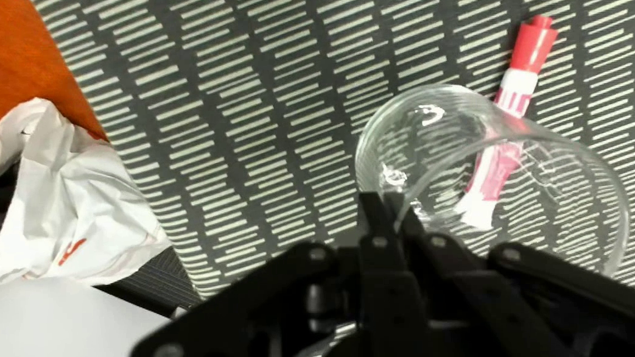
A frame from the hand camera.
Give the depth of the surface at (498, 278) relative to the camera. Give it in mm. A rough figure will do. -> Close to 104 mm.
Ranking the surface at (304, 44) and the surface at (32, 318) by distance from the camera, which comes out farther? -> It's the surface at (32, 318).
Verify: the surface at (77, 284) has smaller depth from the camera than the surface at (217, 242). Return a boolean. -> False
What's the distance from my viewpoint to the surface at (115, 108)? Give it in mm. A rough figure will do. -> Approximately 236 mm.
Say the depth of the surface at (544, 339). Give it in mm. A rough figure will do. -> Somewhere near 83 mm.
